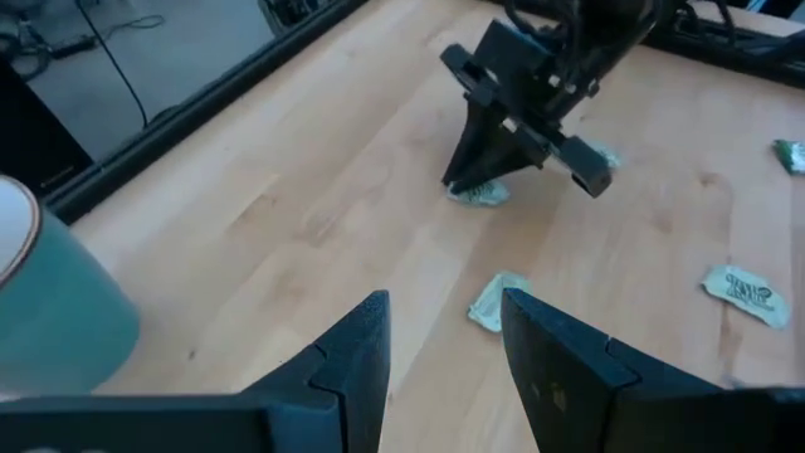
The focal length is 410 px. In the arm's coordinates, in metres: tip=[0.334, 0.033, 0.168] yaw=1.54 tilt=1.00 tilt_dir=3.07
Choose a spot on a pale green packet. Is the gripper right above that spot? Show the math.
Pale green packet: at (731, 283)
Going straight down, the gripper lands at: (403, 432)
Offset right in the picture ≈ 0.251 m
Offset up in the picture ≈ 0.106 m
Picture right, in the arm's axes = (cos(yaw), sin(yaw)) = (cos(1.54), sin(1.54)) = (0.031, 1.000)
Picture up, in the arm's axes = (-sin(yaw), cos(yaw)) = (-1.000, 0.031)
Move = offset right · picture right + offset up · picture up = 0.251 · (0.031, 1.000) + 0.106 · (-1.000, 0.031) = (-0.098, 0.254) m
New position = tip + move = (0.334, 0.033) + (-0.098, 0.254) = (0.236, 0.287) m
Distance to move = √((-0.098)² + 0.254²) = 0.272 m
Lined up (within 0.02 m)? 0.272 ≥ 0.02, so no
